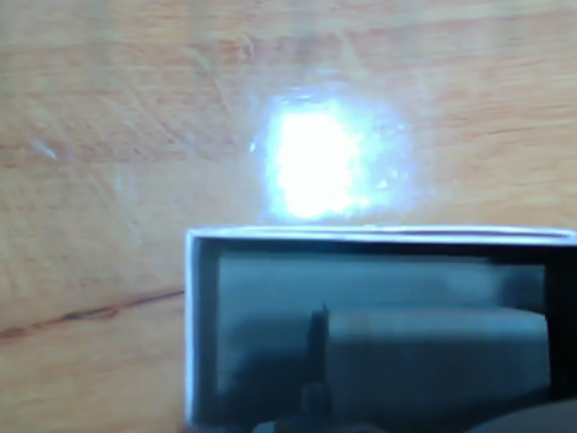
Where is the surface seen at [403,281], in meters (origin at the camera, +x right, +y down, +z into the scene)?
(0.049, 0.028, 0.311)

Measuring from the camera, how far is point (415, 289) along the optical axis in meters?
0.310

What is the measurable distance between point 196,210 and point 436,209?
10.6 cm

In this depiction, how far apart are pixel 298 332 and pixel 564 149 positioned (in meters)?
0.142

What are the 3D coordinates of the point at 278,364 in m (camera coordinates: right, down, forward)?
(-0.004, 0.063, 0.309)

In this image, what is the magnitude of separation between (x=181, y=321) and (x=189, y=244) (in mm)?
86

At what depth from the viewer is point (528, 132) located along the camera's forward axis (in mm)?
320

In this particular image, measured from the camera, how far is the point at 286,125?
0.321 meters

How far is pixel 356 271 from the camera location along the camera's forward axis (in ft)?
1.020

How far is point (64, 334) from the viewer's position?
0.317m

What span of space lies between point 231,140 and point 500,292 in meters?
0.135

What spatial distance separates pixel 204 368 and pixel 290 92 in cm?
12.7

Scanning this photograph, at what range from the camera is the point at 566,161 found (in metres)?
0.319

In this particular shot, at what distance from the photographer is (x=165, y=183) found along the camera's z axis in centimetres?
32.0

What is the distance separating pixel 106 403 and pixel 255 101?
0.146 metres

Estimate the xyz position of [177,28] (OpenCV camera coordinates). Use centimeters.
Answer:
(-4.9, -8.3, 32.3)

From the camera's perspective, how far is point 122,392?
315 millimetres

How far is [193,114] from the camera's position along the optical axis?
32.1 cm
